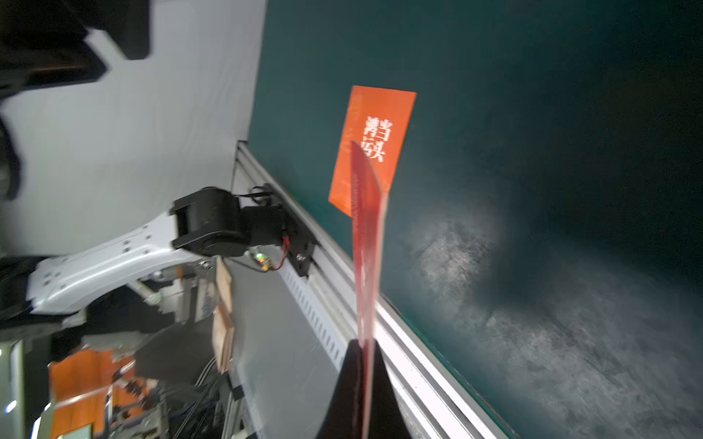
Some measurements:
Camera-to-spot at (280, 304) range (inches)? 17.4
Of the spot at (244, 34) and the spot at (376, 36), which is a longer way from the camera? spot at (244, 34)
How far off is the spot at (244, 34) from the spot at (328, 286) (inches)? 20.7
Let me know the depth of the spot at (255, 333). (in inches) 20.8
